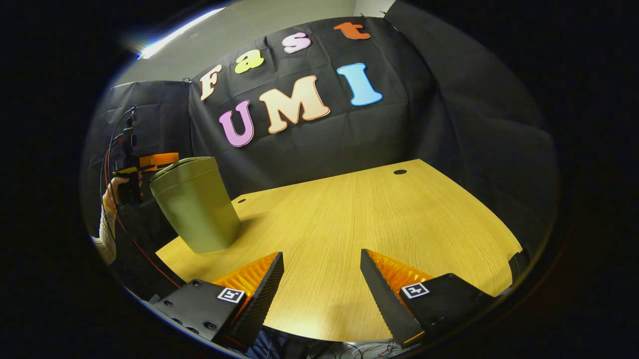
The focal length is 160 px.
Looking through the camera, the bin at 197,207 is about 34.3 centimetres away.
The distance from the camera to the worktop at 369,219 comes out to 35.9 centimetres.
The straight-line distance between the bin at 197,207 and the worktop at 369,219 is 43.2 centimetres.
Of the spot at pixel 240,133 and the spot at pixel 208,231, the one in front from the camera's view is the spot at pixel 208,231.
